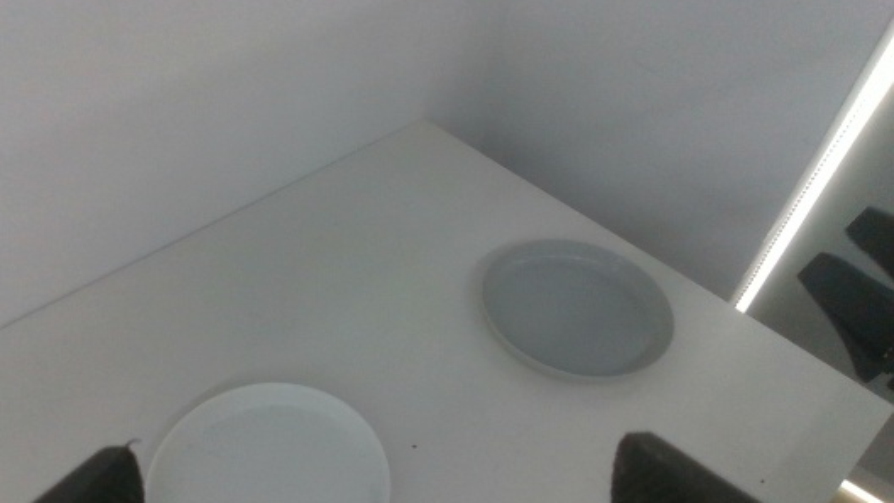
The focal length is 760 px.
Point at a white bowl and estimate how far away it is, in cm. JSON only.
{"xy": [268, 488], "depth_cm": 61.0}
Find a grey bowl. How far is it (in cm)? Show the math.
Pixel: (576, 309)
Edge pixels: (481, 285), (671, 333)
Span in the image = sqrt((671 - 481)^2 + (333 - 285)^2) = 196 px
True span ≈ 18.3 cm
Depth = focal length * true span / span in the image = 760 * 18.3 / 196 = 71.0 cm
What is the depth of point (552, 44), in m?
0.966
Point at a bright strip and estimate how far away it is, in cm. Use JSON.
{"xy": [815, 176], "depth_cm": 81.0}
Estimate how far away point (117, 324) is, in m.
0.727
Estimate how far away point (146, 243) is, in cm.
77.8
